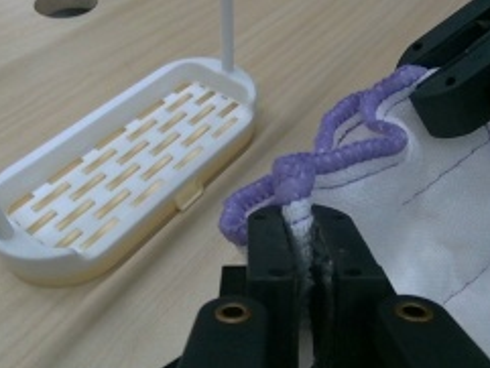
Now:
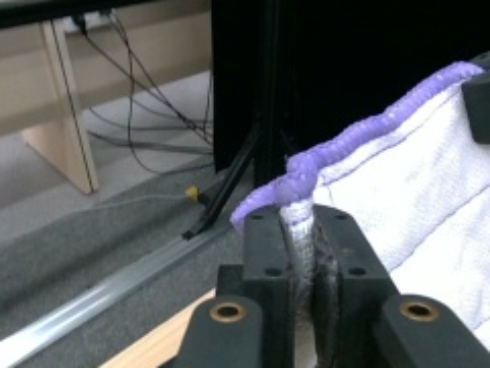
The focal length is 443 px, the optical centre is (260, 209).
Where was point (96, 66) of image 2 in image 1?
out of view
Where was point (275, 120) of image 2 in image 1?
out of view
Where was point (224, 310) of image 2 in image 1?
on the gripper
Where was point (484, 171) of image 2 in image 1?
moved
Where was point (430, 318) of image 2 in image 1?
on the gripper
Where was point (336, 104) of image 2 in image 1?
out of view
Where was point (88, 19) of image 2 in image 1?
out of view
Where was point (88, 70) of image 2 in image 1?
out of view
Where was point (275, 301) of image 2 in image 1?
on the gripper
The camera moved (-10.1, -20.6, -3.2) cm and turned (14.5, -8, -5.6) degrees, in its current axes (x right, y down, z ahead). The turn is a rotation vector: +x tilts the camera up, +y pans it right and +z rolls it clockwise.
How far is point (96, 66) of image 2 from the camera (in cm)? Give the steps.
Match in image 1: out of view, so can't triangulate
Depth ≈ 141.0 cm
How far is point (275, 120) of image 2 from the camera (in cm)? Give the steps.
Match in image 1: out of view, so can't triangulate
Depth ≈ 140.0 cm
